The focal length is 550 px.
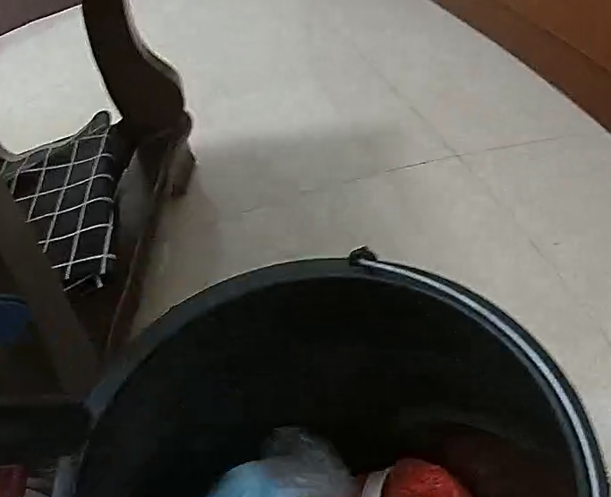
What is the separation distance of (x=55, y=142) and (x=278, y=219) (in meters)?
0.354

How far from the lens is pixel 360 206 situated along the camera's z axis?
697 mm

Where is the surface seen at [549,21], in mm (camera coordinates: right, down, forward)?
(388, -428, 854)

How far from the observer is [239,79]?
1042mm

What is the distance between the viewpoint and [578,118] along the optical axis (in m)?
0.826

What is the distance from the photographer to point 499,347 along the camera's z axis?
0.774 ft

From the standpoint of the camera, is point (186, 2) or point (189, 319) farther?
point (186, 2)

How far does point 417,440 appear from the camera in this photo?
13.48 inches

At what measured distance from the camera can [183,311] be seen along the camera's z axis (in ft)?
0.911

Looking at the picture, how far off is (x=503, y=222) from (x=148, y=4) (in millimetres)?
1508

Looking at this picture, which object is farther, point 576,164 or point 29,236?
point 576,164

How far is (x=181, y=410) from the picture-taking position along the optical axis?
0.291 m

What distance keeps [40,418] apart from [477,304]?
0.191m

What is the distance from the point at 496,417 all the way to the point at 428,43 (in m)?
0.980

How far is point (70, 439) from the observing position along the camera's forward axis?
142mm

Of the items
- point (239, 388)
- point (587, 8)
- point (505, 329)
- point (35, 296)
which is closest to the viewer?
point (505, 329)

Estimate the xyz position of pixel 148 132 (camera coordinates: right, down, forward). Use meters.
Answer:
(-0.220, -0.167, 0.732)

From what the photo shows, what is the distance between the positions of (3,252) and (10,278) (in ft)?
0.061

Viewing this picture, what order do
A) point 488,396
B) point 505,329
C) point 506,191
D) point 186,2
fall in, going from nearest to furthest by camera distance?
point 505,329, point 488,396, point 506,191, point 186,2

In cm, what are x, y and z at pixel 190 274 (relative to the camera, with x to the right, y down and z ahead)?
(-13.8, 2.5, 65.3)

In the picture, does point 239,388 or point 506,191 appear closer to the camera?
point 239,388

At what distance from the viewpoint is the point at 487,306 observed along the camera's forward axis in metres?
0.244

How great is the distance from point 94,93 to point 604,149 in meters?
1.014
